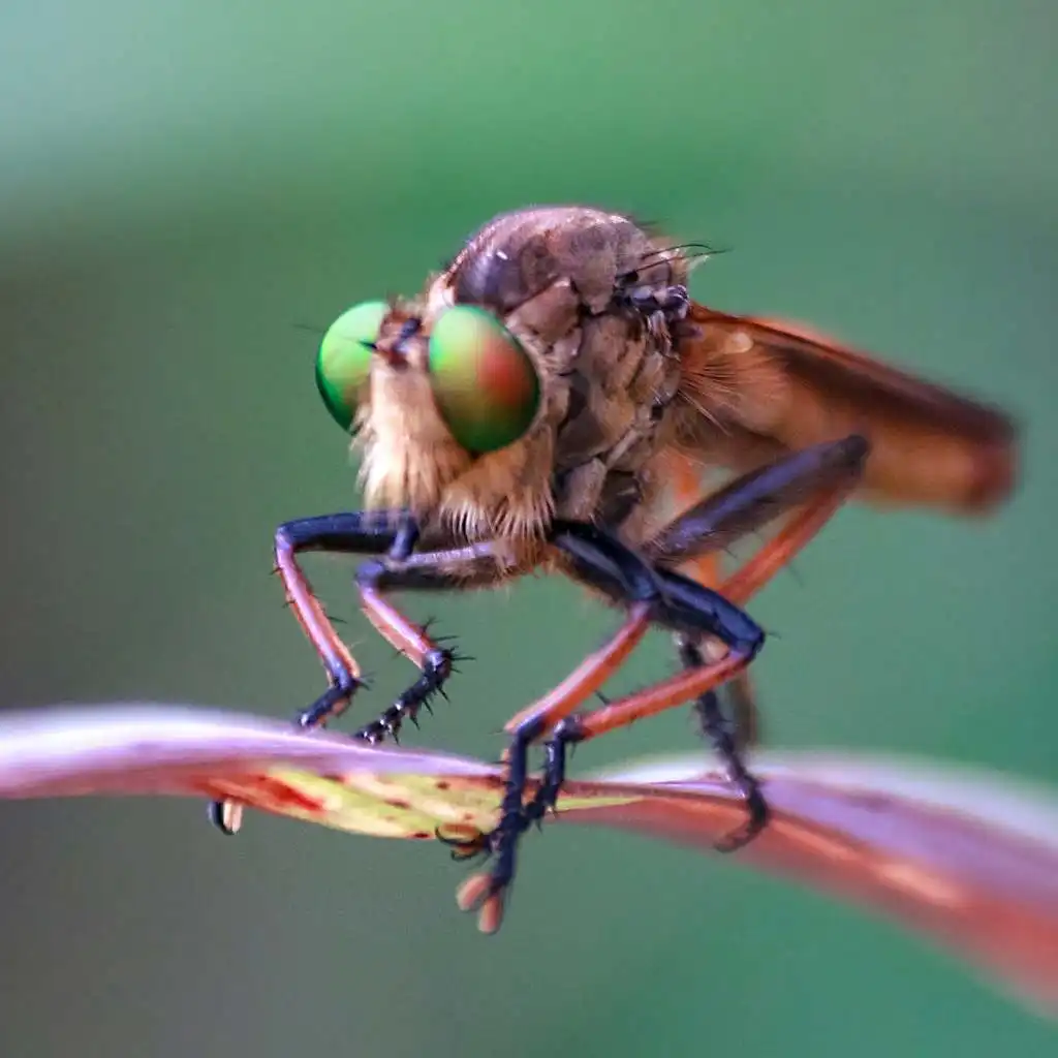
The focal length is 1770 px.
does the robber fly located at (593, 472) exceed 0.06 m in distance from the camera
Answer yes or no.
no

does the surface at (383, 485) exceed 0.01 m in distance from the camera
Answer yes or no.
yes

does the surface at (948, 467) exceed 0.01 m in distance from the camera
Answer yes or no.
yes

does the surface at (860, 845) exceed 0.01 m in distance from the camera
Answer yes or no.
yes

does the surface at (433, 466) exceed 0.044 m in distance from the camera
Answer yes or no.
no

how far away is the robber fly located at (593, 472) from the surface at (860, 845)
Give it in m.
Roughly 0.009 m in a straight line.

